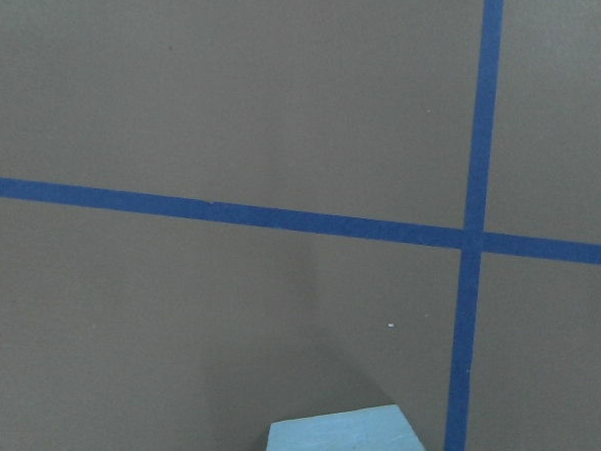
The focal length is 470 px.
Q: How far back from the lens is the spot at pixel (125, 353)? Answer in cm.
A: 23.1cm
Q: How long would a straight line from the spot at pixel (125, 353) to the spot at pixel (274, 164) be? Answer in cm.
A: 11.8cm
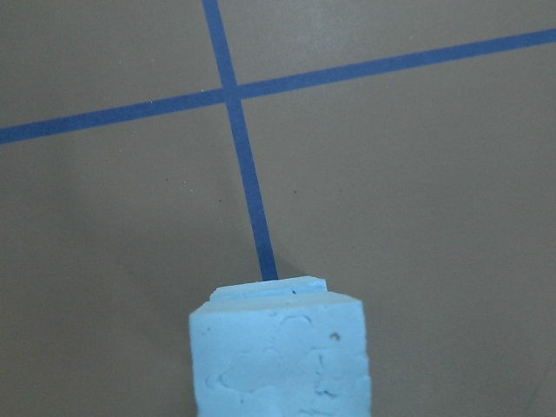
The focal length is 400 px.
Q: How far back from the lens is the spot at pixel (345, 262)? Answer in cm.
A: 25.8cm
Q: How long would a straight line from the spot at pixel (406, 205) to the spot at pixel (89, 202) be? Answer in cm.
A: 20.1cm
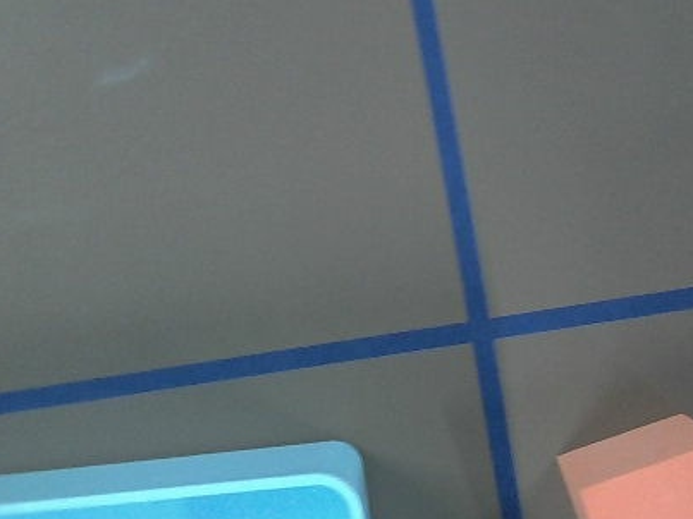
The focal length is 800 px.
Q: How far back from the lens is the spot at pixel (389, 294)? Answer in cm.
A: 37.1cm
Q: How long would a straight line from the spot at pixel (389, 294) to the spot at pixel (226, 353) be? Answer in cm.
A: 8.1cm
